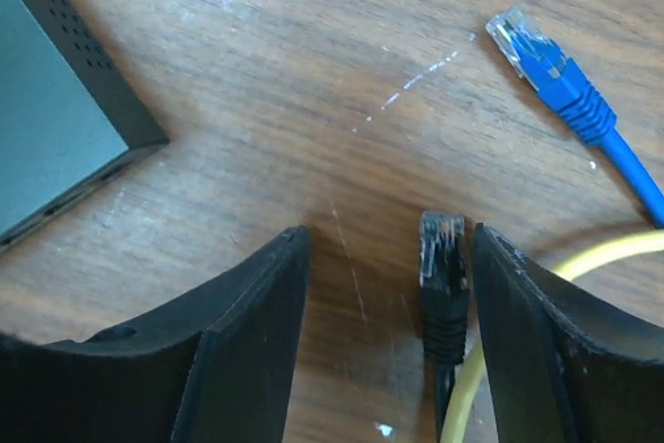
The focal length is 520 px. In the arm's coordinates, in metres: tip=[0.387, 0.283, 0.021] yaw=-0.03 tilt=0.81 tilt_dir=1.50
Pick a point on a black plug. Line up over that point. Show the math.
Black plug: pixel (444, 263)
Spot straight below the gripper: (387, 234)
Gap right in the image ≈ 0.016 m
Gap up in the image ≈ -0.007 m
Image right, in the arm's axes = (cos(yaw), sin(yaw)) = (cos(-0.03), sin(-0.03)) = (1.000, -0.030)
Image up, in the arm's axes = (-sin(yaw), cos(yaw)) = (0.030, 1.000)
Move = gap right × image right + gap up × image up = 0.016 × (1.000, -0.030) + (-0.007) × (0.030, 1.000) = (0.016, -0.007) m
New position = tip + move = (0.387, 0.283) + (0.016, -0.007) = (0.403, 0.276) m
Distance to move = √(0.016² + (-0.007)²) = 0.017 m
Lined up to begin with (within 0.02 m)? 0.017 < 0.02, so yes
